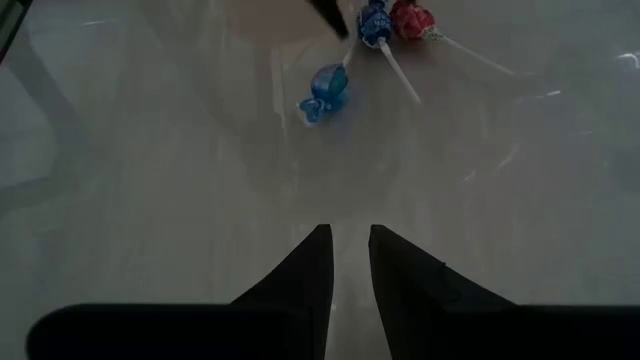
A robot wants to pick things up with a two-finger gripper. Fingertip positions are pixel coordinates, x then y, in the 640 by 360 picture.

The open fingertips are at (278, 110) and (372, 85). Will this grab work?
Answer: Yes

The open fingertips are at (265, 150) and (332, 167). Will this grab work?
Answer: No

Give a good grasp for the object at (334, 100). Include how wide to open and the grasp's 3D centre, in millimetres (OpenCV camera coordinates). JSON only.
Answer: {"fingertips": [[302, 91], [358, 103]], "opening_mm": 34, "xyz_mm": [4, -46, 175]}

